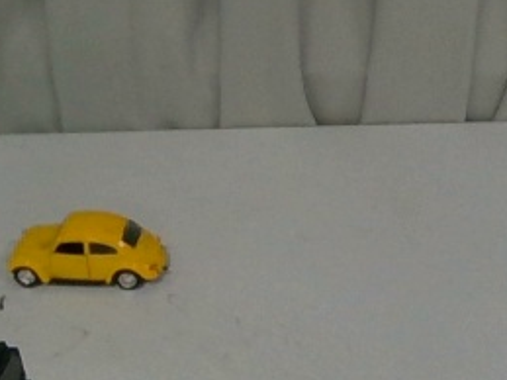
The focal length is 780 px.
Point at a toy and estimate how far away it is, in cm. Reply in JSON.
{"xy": [98, 247], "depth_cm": 47.9}
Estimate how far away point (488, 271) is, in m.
0.531
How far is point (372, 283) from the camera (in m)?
0.518
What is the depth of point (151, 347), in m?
0.468
